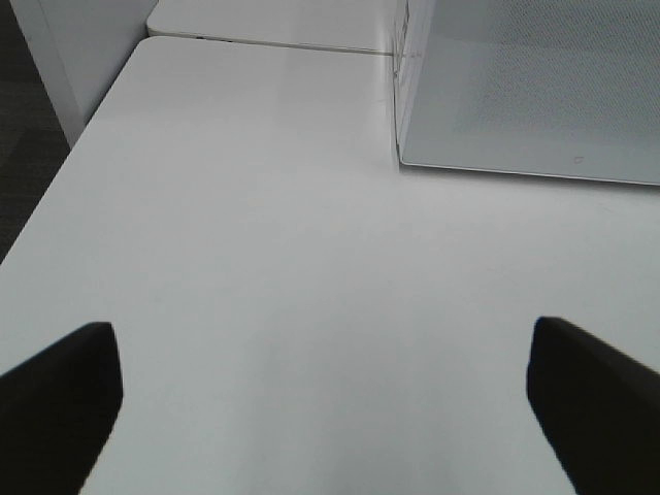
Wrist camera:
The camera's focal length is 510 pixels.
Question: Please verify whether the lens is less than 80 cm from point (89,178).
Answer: Yes

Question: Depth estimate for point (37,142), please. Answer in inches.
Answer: I'd estimate 76.8 in.

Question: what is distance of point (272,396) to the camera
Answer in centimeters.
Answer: Maybe 37.4 cm.

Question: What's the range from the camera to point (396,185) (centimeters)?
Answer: The camera is 52.3 cm from point (396,185).

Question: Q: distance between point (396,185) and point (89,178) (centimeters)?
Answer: About 31.2 cm, straight-line.

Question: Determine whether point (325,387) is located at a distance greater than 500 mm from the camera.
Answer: No

